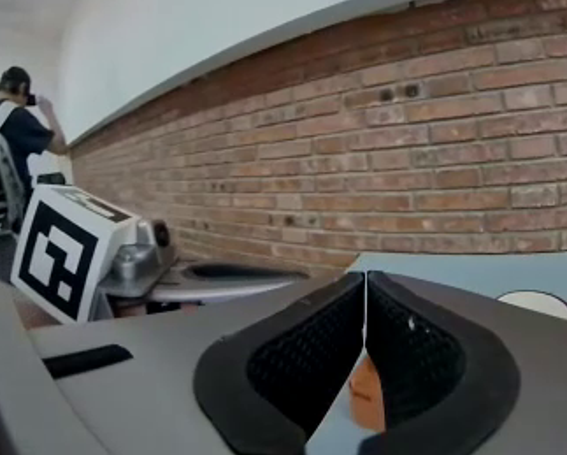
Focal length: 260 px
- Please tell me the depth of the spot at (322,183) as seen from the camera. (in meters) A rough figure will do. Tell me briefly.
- The camera sees the spot at (322,183) at a depth of 0.79 meters.
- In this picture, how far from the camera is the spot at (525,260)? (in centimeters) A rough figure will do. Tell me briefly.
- The camera sees the spot at (525,260) at a depth of 47 centimeters.
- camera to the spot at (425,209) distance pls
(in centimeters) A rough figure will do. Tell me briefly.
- The spot at (425,209) lies at roughly 61 centimeters from the camera.
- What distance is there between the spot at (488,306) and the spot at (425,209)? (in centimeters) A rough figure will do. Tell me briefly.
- The distance from the spot at (488,306) to the spot at (425,209) is 62 centimeters.
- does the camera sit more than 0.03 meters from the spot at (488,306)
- Yep.
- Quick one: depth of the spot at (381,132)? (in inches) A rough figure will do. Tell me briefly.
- The spot at (381,132) has a depth from the camera of 24 inches.
